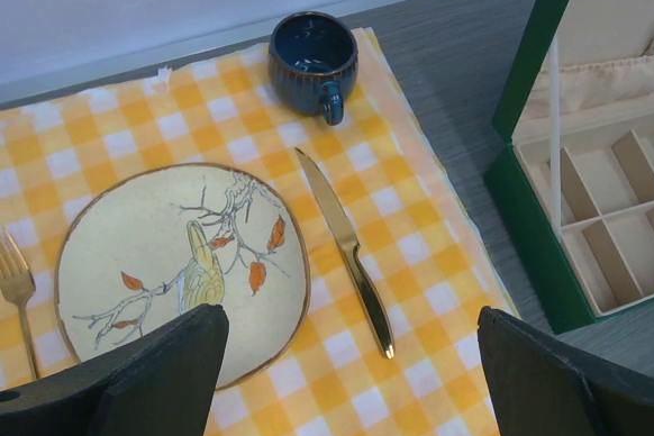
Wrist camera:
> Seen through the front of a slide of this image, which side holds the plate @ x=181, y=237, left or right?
left
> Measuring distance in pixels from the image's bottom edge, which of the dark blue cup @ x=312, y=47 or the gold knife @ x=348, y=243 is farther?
the dark blue cup
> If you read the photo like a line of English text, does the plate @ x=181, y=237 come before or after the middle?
before
